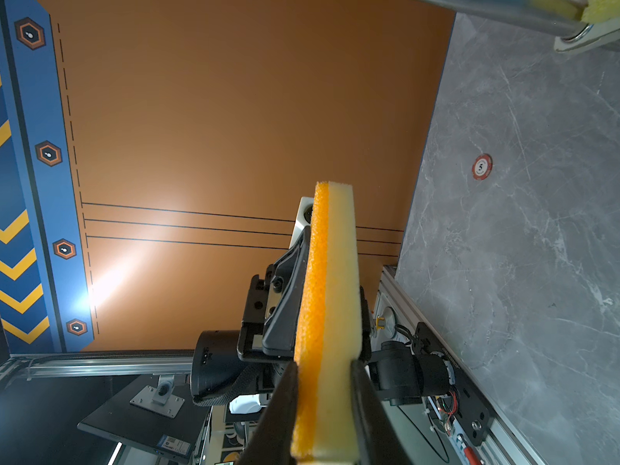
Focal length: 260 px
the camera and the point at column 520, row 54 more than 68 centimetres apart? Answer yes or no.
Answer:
no
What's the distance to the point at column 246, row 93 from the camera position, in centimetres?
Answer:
56.1 centimetres
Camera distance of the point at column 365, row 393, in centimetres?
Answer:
7.5 centimetres
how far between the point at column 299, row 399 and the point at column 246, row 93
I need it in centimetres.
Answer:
59.5 centimetres
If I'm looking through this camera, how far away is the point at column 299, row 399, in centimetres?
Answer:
8.5 centimetres
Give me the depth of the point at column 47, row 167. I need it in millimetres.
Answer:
564 millimetres
